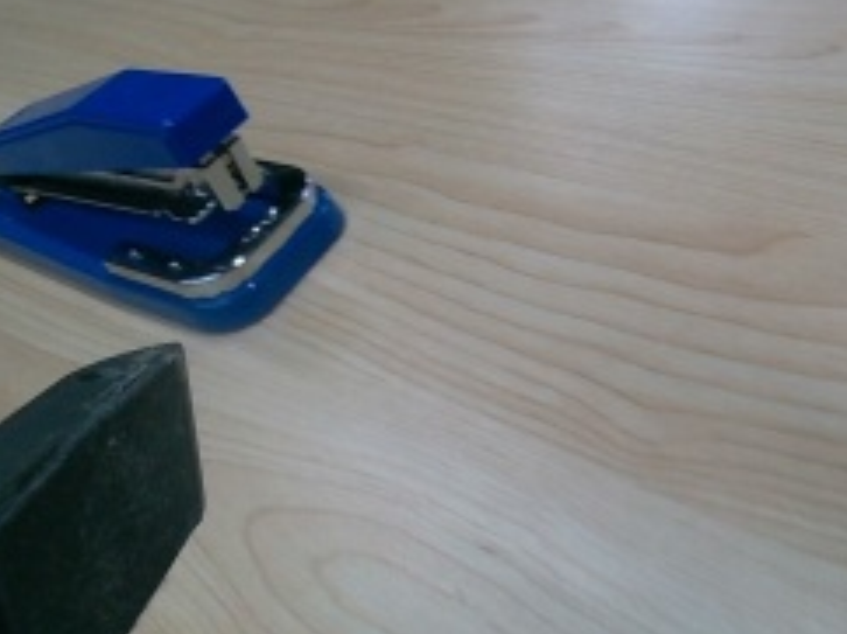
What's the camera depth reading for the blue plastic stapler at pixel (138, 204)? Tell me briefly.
The z-distance from the camera to the blue plastic stapler at pixel (138, 204) is 22.0 cm.

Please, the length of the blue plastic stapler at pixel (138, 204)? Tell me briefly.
The estimate for the length of the blue plastic stapler at pixel (138, 204) is 10.6 cm.

